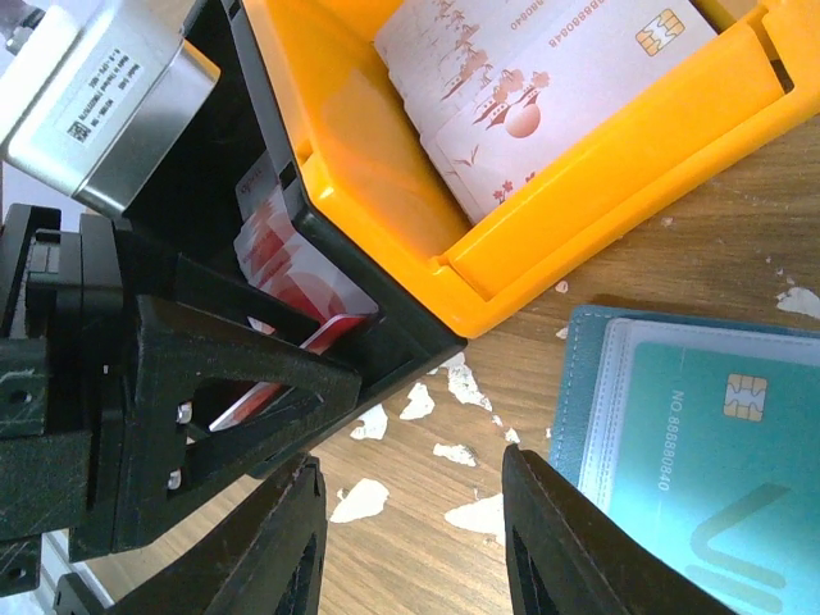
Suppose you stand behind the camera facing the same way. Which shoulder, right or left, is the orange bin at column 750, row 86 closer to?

right

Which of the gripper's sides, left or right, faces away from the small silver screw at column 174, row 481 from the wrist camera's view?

right

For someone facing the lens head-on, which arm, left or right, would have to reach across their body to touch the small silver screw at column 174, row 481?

left

